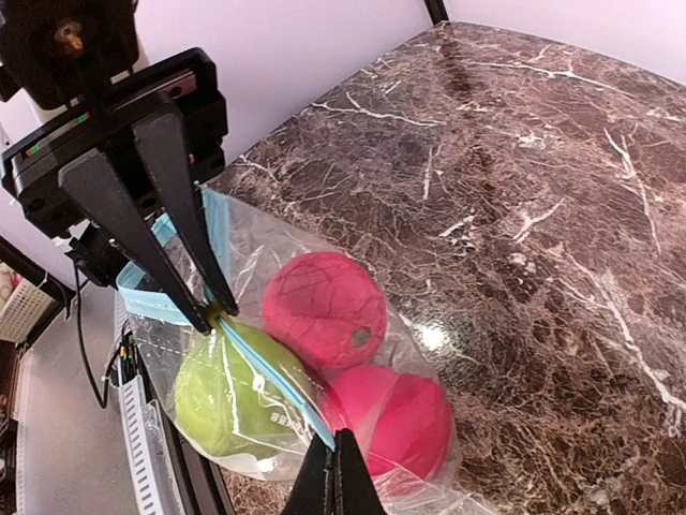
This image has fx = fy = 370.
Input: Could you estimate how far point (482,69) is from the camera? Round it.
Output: 19 inches.
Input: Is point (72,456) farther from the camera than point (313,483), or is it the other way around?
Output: Point (72,456).
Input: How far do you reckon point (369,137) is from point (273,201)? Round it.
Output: 6 inches.
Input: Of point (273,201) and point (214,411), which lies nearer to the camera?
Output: Point (214,411).
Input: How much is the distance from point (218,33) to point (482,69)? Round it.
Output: 17 inches.
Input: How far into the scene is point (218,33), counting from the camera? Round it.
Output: 21 inches.
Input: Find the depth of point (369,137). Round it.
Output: 19 inches.
